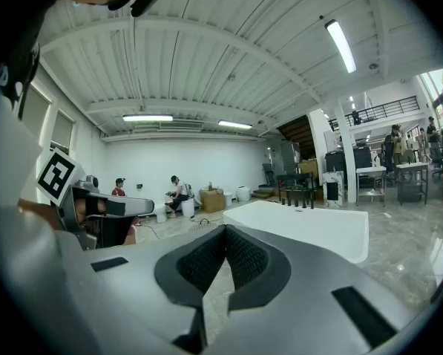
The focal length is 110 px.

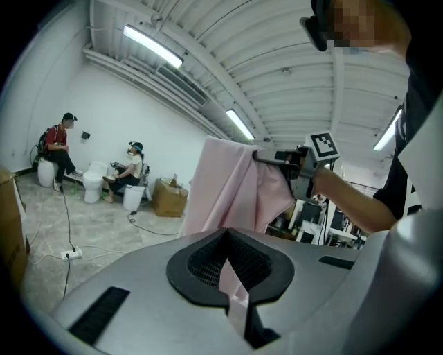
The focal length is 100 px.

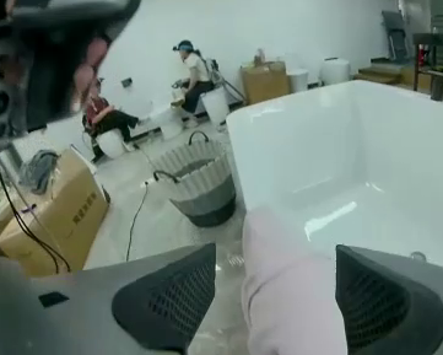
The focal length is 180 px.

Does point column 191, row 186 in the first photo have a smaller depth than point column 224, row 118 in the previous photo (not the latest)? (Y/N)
N.
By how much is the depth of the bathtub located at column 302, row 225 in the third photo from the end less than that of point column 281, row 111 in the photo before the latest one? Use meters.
1.06 meters.
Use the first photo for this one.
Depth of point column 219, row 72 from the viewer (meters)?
About 1.57 meters.
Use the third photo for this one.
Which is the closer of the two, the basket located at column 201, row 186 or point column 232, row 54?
The basket located at column 201, row 186.
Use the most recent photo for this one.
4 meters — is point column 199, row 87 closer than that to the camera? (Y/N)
Y.
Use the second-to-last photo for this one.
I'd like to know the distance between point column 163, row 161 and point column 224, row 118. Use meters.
About 2.08 meters.
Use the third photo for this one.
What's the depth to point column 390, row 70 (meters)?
About 1.99 meters.
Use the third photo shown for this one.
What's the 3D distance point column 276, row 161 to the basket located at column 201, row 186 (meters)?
About 0.35 meters.
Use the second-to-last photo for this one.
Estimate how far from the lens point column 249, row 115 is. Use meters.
About 2.16 meters.
